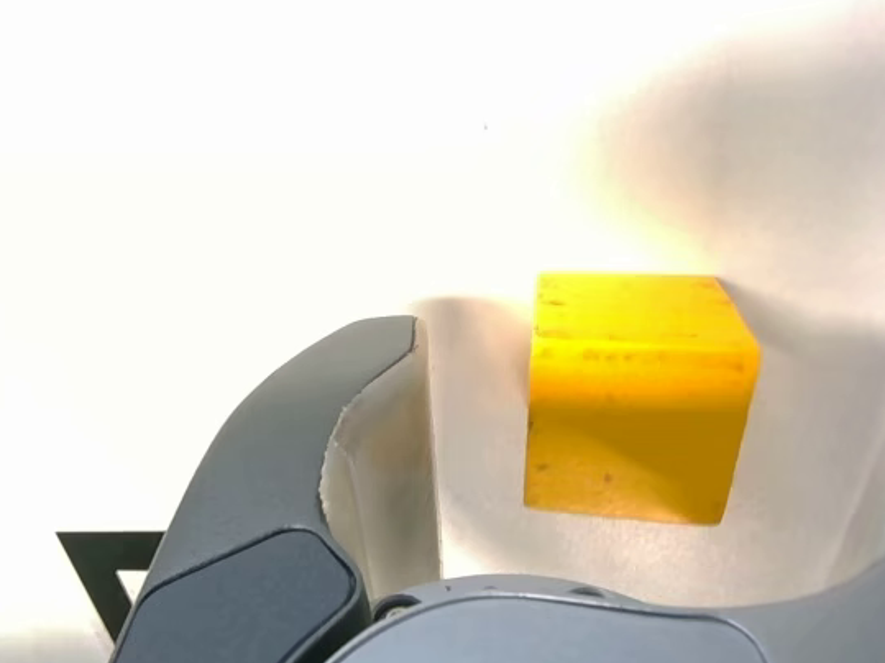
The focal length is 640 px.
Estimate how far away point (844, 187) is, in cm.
13.2
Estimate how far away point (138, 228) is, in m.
0.167
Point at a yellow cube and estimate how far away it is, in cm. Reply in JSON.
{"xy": [639, 396], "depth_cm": 12.0}
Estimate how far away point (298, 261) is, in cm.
16.3
